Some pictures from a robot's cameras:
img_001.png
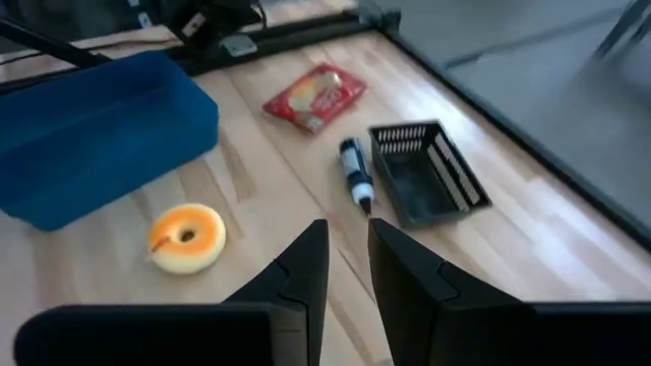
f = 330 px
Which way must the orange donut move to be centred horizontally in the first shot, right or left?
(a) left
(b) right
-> (b)
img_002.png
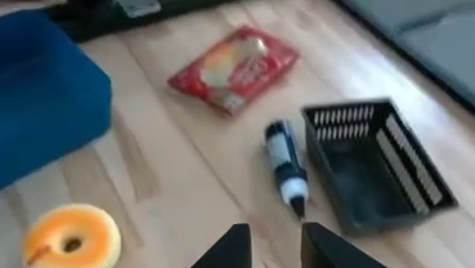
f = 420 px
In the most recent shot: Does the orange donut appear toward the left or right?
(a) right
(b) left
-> (b)
